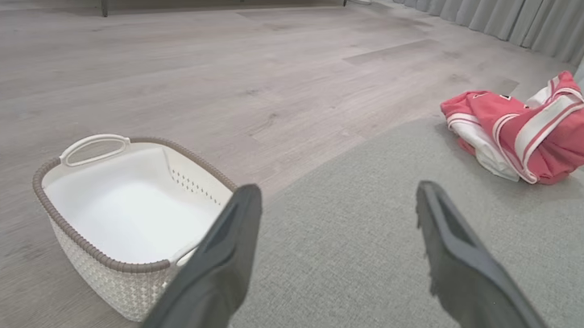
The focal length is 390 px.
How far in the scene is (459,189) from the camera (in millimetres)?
379

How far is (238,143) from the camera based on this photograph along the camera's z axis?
111.2 centimetres

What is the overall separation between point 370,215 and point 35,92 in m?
1.15

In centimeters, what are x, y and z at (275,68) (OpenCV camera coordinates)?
(-6.3, -39.8, 165.1)

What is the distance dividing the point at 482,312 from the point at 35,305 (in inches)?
28.35

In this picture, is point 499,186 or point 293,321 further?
point 499,186

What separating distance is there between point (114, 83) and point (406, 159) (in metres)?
1.12

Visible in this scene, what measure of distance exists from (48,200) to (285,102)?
2.978ft

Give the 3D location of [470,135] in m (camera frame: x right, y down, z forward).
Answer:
(0.203, -0.033, 0.426)

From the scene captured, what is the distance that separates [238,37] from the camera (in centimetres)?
190.8

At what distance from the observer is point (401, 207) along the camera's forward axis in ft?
1.12

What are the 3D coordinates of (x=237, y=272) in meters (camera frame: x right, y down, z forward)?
(-0.011, 0.023, 0.085)

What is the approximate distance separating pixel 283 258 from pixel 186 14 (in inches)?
80.18

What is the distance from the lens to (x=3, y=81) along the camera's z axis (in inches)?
45.66

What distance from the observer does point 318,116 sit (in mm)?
1339

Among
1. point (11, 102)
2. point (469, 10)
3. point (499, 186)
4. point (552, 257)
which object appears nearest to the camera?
point (552, 257)

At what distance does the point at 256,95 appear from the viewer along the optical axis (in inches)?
54.96

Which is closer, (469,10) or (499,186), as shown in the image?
(499,186)

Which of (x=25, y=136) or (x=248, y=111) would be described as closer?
(x=25, y=136)

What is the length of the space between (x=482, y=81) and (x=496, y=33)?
1.78 meters

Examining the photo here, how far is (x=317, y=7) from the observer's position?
284.3cm

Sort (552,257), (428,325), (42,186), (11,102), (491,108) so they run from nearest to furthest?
(428,325), (552,257), (491,108), (42,186), (11,102)

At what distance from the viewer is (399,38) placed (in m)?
2.58
